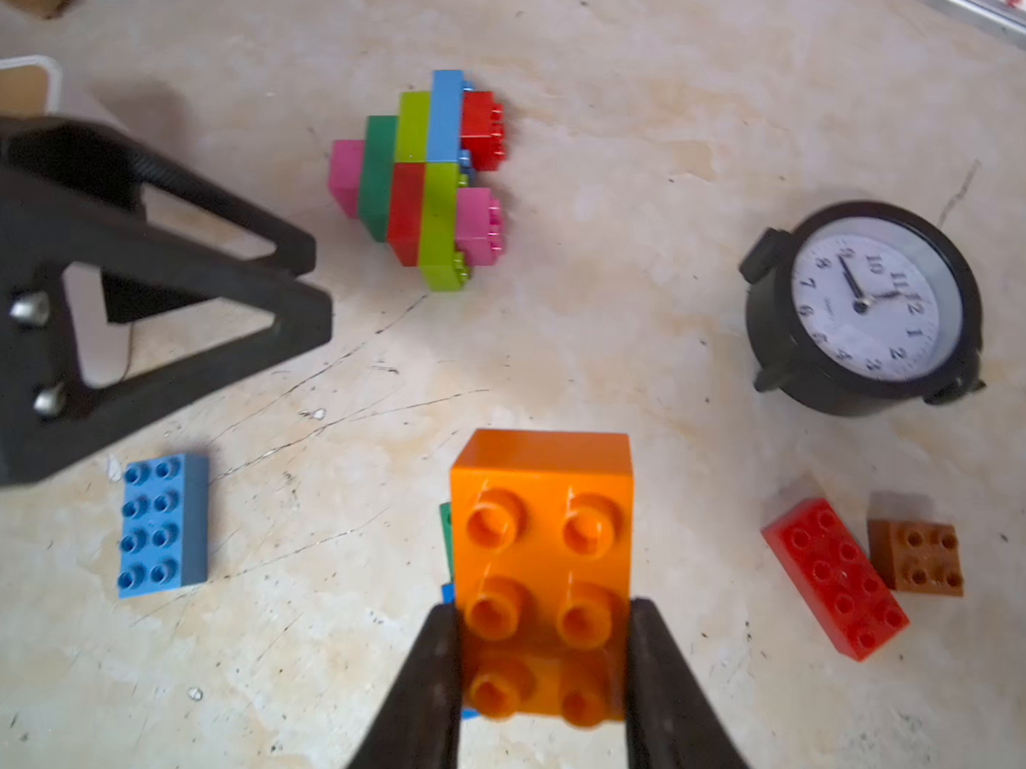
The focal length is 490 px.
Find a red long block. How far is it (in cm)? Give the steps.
Pixel: (836, 578)
Edges: (805, 600), (866, 557)
Size in the image = sqrt((866 - 805)^2 + (600 - 557)^2) = 75 px
True size ≈ 3.6 cm
Distance from the camera = focal length * true size / size in the image = 490 * 3.6 / 75 = 23.5 cm
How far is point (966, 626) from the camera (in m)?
0.248
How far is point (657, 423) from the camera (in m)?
0.281
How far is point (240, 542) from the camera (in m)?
0.269
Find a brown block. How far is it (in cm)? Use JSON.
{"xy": [915, 555], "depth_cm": 24.0}
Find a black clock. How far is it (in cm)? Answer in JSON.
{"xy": [864, 311], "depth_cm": 26.6}
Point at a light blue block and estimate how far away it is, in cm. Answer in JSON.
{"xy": [164, 524], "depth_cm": 25.3}
